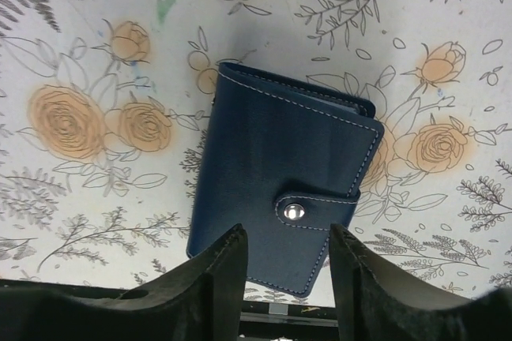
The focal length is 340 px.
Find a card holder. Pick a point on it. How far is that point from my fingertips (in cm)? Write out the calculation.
Where the fingertips would meet: pixel (288, 232), depth ≈ 14.9 cm
Card holder: pixel (295, 133), depth ≈ 15.1 cm
Ahead = object depth − fingertip depth = 15.1 − 14.9 = 0.2 cm
Right of the fingertips ≈ 0.3 cm
Down from the fingertips ≈ -4.3 cm
Distance = √(ahead² + right² + down²) = √(0.2² + 0.3² + (-4.3)²) = 4.3 cm
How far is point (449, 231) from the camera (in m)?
0.190
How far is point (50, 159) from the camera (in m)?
0.184
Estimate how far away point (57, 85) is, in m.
0.165
